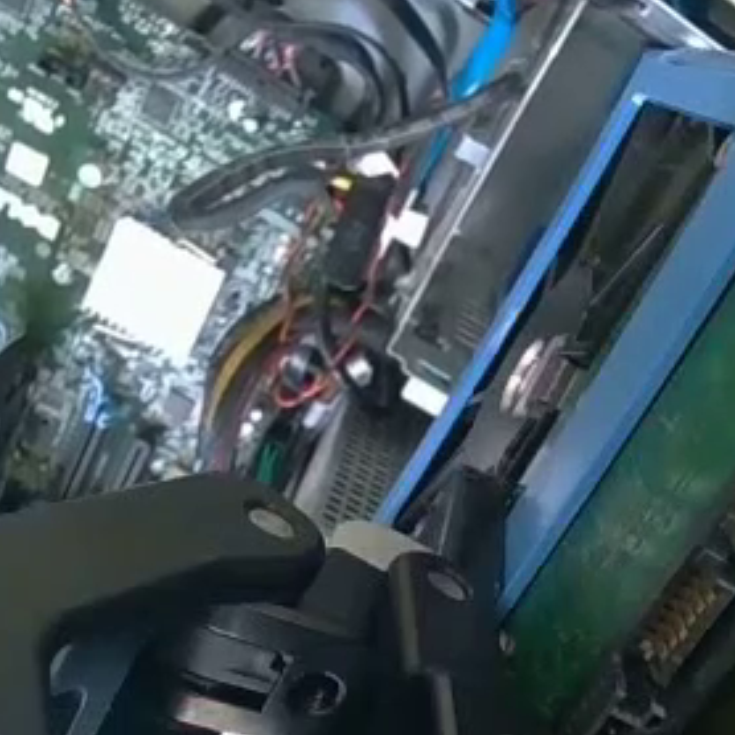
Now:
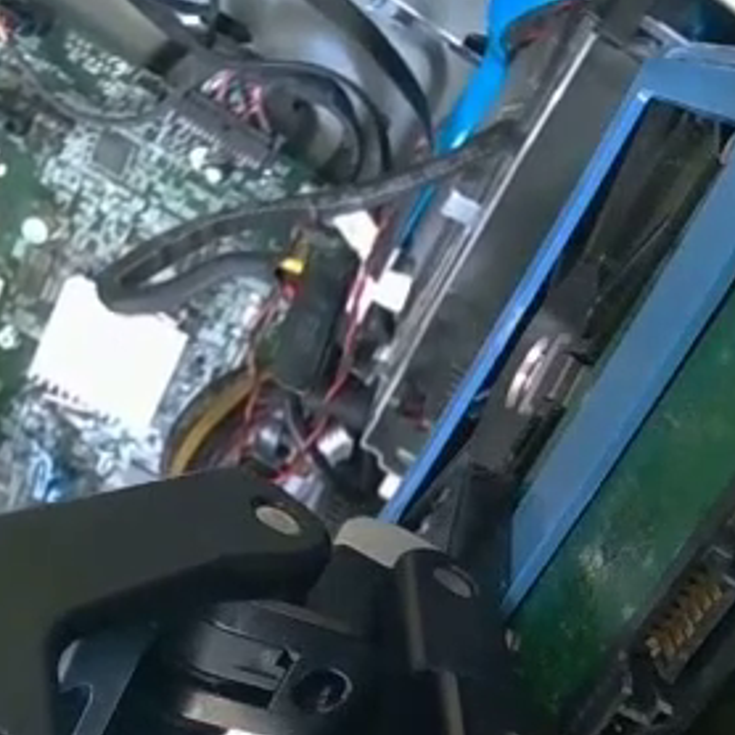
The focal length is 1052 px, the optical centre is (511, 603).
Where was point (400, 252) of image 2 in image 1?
[417, 194]
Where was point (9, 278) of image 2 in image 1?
[65, 220]
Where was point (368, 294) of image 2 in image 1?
[389, 231]
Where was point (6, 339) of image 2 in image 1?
[61, 276]
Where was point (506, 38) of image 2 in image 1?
[512, 1]
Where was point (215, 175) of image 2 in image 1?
[251, 126]
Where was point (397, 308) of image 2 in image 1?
[414, 244]
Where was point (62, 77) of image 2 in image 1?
[115, 38]
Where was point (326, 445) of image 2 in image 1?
[351, 368]
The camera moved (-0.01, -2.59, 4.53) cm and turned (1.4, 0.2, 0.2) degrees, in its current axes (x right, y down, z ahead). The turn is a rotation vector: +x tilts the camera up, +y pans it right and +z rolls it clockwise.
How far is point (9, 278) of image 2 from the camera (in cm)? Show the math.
Match in image 1: (65, 220)
Lens distortion: small
Without the rotation = (65, 220) rotated by (-1.4, -0.2, -0.2) degrees = (63, 250)
Disparity in x = 63 - 9 = 54 px
Pixels from centre = 63 - 511 = -448 px
Depth = (focal length * move right - pixels from centre * move ahead) / disparity = (1052 * (-0.01) - (-448) * 4.53) / 54 = (-10.52 - (-2029.44)) / 54 = 2018.92 / 54 = 37.4 cm
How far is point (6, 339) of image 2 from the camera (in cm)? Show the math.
Match in image 1: (61, 276)
Lens distortion: small
Without the rotation = (61, 276) rotated by (-1.4, -0.2, -0.2) degrees = (59, 305)
Disparity in x = 59 - 6 = 53 px
Pixels from centre = 59 - 511 = -452 px
Depth = (focal length * move right - pixels from centre * move ahead) / disparity = (1052 * (-0.01) - (-452) * 4.53) / 53 = (-10.52 - (-2047.56)) / 53 = 2037.04 / 53 = 38.4 cm
